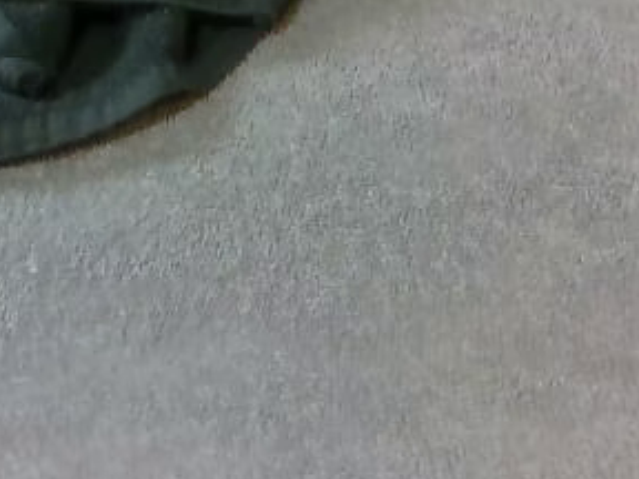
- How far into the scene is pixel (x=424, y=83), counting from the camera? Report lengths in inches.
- 18.3 inches
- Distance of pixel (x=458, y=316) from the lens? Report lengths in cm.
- 40.0 centimetres
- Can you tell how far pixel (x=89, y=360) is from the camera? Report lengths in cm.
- 41.0 centimetres
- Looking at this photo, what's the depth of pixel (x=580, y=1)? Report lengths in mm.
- 479 millimetres
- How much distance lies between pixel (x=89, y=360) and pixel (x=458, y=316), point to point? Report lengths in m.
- 0.112 metres
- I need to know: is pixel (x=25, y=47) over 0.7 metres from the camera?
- No
